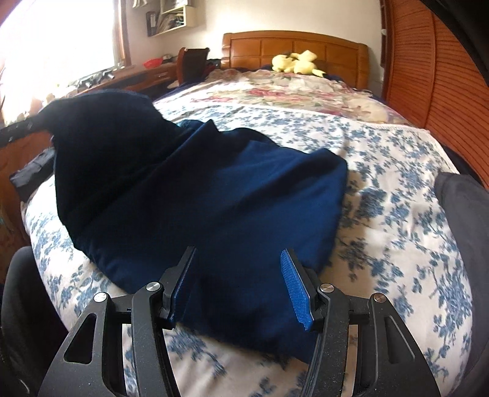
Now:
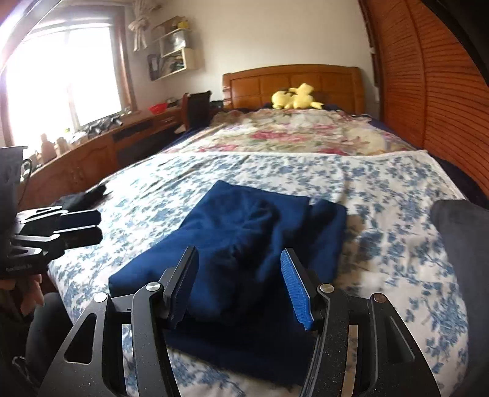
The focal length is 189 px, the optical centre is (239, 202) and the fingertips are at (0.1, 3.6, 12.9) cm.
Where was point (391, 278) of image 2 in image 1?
[397, 240]
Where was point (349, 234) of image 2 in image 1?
[350, 188]
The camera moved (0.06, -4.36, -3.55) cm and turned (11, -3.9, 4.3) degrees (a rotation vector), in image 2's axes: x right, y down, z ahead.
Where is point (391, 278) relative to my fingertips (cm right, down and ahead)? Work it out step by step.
In image 1: (397, 240)
Lens distortion: too large to triangulate
Depth ≈ 17.9 cm
Right of the camera ≈ 20.9 cm
Down from the camera ≈ 10.5 cm
Offset = (right, down, depth) - fingertips = (20.9, 10.5, 17.9) - (0.1, 3.6, 12.9) = (20.8, 6.9, 5.0) cm
Is that point where the fingertips would close? no
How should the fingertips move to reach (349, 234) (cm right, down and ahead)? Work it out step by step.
In image 1: (350, 188)
Lens distortion: too large to triangulate
Depth ≈ 29.0 cm
Right of the camera ≈ 19.5 cm
Down from the camera ≈ 5.7 cm
Offset = (right, down, depth) - fingertips = (19.5, 5.7, 29.0) - (0.1, 3.6, 12.9) = (19.4, 2.1, 16.1) cm
Is that point where the fingertips would close? no
